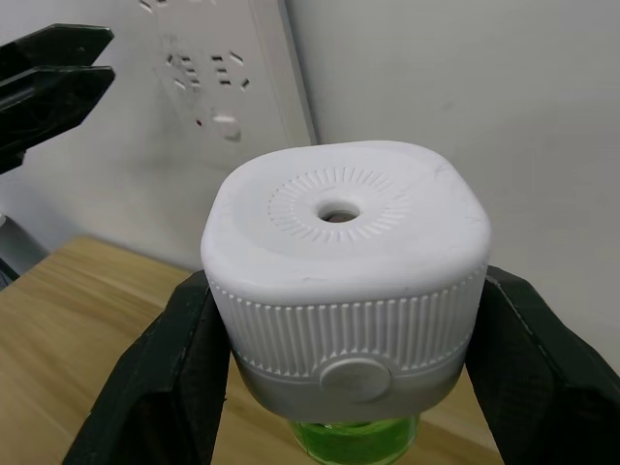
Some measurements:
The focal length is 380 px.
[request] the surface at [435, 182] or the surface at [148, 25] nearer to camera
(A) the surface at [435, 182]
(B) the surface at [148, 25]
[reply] A
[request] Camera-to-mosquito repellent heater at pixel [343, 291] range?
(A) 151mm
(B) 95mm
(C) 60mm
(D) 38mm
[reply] C
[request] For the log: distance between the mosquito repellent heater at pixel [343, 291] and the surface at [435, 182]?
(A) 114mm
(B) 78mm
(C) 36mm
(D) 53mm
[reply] C
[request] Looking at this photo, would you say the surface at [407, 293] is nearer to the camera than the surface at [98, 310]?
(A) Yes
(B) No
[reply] A
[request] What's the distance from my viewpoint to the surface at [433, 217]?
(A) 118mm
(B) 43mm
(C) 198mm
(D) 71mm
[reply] D
